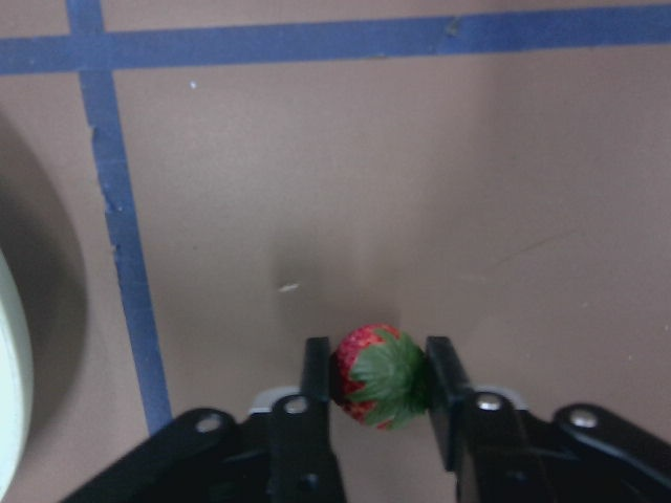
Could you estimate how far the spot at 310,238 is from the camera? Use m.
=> 0.153
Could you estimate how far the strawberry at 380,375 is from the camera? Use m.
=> 0.142
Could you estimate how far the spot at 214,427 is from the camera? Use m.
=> 0.104
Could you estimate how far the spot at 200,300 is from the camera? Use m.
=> 0.160
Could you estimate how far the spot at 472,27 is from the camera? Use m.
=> 0.132
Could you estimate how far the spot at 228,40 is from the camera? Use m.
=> 0.134
